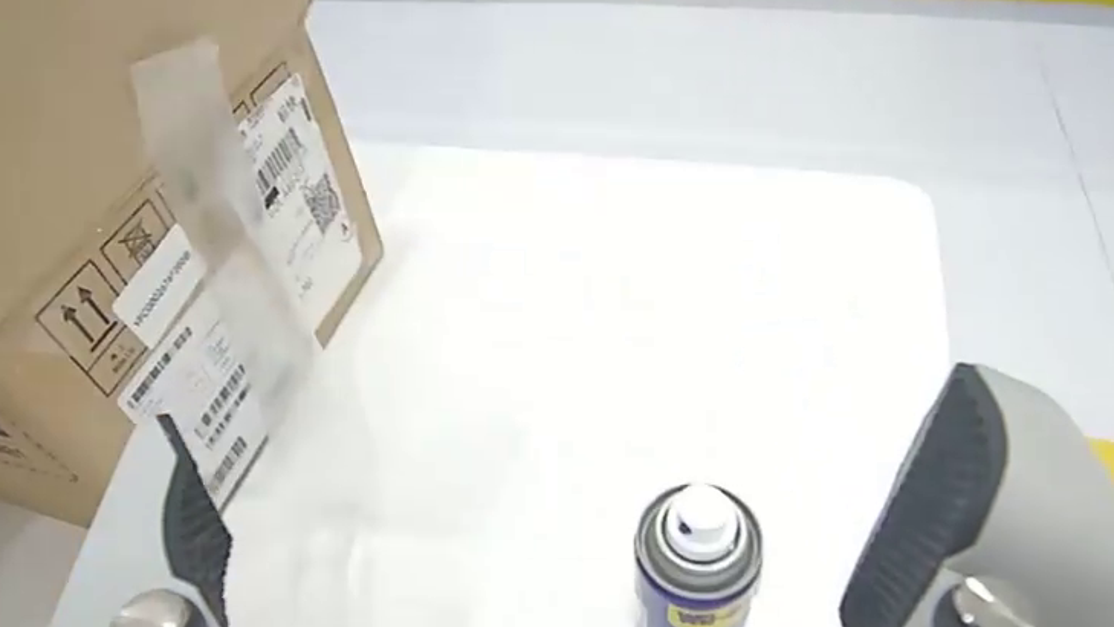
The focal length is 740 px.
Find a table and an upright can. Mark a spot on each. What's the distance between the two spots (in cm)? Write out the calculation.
Table: pixel (618, 269), depth ≈ 46.3 cm
Upright can: pixel (699, 584), depth ≈ 24.6 cm
Gap across the image ≈ 12.5 cm
Depth gap = 46.3 − 24.6 = 21.7 cm
Distance = √(gap across the image² + depth gap²) = √(12.5² + 21.7²) = 25.0 cm
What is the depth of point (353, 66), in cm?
193.6
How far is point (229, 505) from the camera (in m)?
0.382
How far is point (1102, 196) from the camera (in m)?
1.430
